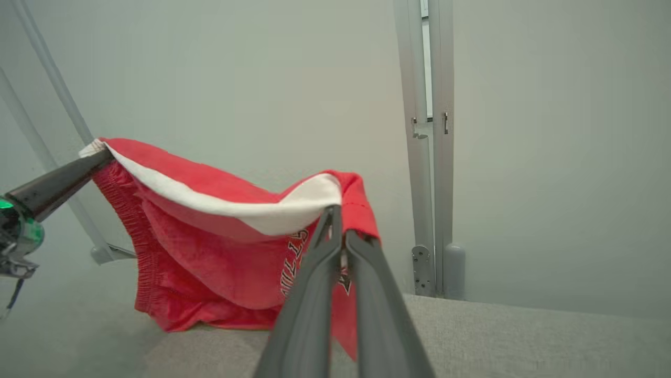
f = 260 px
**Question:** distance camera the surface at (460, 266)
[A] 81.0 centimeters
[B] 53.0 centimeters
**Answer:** [B]

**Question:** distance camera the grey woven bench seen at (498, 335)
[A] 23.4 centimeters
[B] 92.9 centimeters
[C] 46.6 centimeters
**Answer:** [A]

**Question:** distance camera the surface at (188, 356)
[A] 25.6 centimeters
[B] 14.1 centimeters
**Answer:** [A]

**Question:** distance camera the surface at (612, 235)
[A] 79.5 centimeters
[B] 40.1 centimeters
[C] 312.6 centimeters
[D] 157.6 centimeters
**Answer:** [B]

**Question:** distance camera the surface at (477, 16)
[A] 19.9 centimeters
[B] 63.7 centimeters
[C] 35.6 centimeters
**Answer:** [C]

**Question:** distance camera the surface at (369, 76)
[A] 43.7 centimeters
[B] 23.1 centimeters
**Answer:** [A]

